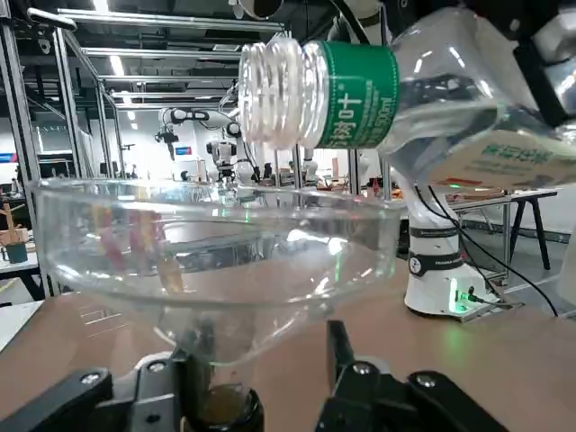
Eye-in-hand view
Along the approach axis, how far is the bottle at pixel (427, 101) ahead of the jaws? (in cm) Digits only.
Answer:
6.5
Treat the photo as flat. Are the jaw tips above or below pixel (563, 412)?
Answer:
above
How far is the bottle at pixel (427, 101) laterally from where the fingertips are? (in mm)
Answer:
right 88
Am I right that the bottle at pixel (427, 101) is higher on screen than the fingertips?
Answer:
yes
